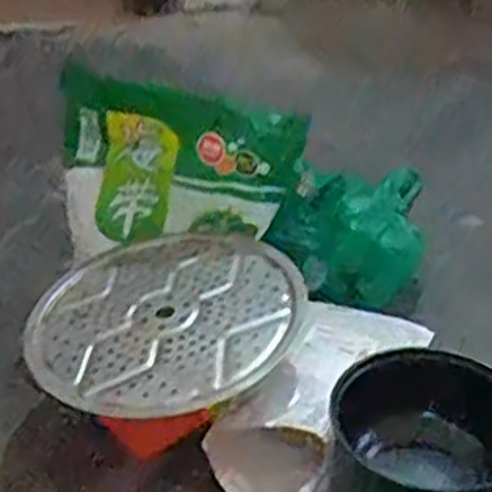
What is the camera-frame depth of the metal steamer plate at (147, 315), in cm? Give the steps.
Edges: (23, 360), (308, 295)
Physical size across the line of sight ≈ 29.2 cm
Apparent size = √((308 - 23)² + (360 - 295)²) = 292 px
Focal length ≈ 890 px
Distance = focal length · physical size / apparent size = 890 · 29.2 / 292 = 89.0 cm
